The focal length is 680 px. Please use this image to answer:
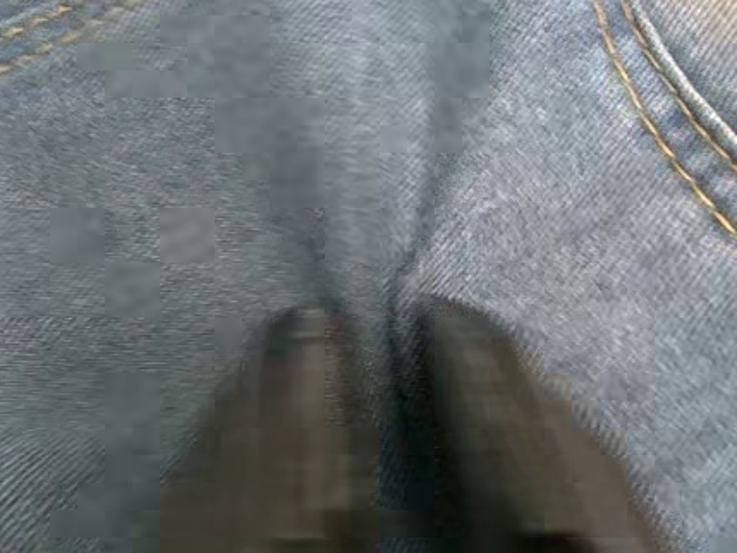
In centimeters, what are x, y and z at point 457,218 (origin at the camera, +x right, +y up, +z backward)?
(1.3, 0.9, -10.2)

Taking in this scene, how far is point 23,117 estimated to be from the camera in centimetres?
11.0

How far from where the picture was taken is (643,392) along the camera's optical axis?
0.093 meters

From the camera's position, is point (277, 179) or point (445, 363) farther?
point (277, 179)

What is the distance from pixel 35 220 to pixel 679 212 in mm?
97

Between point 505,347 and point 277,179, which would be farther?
point 277,179

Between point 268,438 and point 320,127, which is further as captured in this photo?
point 320,127

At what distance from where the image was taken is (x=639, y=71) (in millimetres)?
107

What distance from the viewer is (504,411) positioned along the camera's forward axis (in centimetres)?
7.0

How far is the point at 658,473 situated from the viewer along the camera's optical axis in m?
0.089

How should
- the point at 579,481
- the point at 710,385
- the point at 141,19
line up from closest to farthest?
the point at 579,481
the point at 710,385
the point at 141,19

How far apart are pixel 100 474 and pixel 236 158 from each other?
0.168ft

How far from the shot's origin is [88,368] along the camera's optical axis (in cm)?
9.6

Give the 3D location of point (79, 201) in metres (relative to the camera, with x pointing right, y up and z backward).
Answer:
(-0.046, 0.012, -0.104)

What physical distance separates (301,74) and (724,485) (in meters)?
0.085

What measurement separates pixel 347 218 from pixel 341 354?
0.081 ft

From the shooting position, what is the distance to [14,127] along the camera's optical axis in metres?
0.109

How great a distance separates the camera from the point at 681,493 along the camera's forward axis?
0.288 ft

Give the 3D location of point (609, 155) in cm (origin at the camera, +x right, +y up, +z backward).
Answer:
(3.6, 1.8, -10.4)

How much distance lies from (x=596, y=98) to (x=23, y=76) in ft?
0.312

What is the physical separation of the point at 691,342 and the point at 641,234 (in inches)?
0.65

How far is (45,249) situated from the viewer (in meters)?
0.101

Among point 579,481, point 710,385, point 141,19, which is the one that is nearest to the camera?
point 579,481
